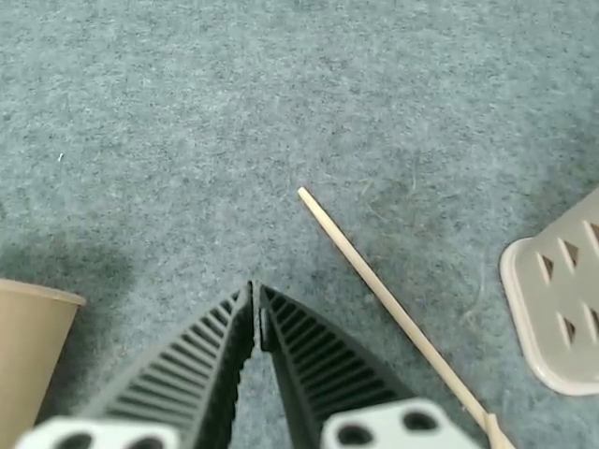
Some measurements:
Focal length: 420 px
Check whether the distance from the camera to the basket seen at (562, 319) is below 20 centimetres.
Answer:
Yes.
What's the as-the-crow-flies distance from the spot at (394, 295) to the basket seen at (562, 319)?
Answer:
6.2 centimetres.
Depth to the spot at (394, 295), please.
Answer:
18.7 centimetres.
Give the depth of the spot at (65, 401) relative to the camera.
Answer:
17.2 centimetres.
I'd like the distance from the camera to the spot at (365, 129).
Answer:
21.2 centimetres.
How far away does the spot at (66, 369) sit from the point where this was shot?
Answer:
17.5 centimetres.
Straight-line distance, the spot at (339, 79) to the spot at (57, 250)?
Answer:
15.7 centimetres.
